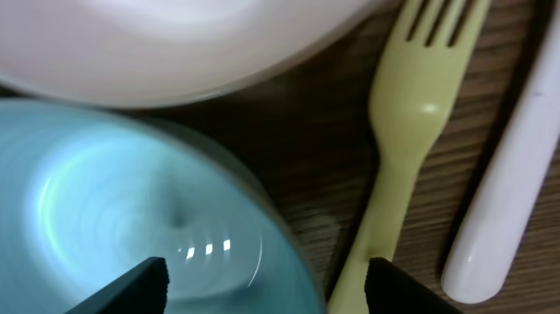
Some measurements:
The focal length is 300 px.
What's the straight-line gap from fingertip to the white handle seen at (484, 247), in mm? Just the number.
81
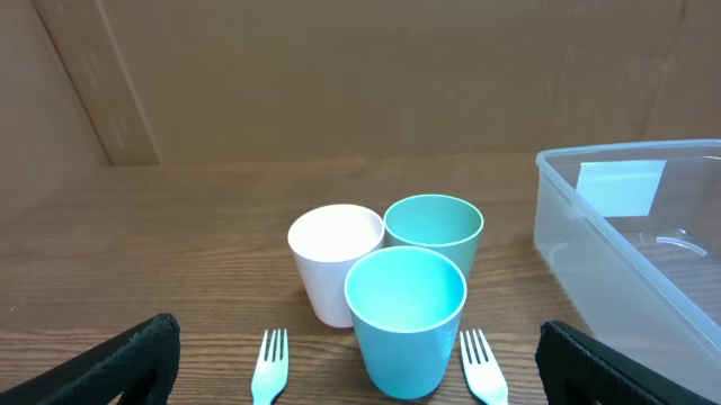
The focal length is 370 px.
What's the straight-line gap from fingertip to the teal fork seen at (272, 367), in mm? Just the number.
211
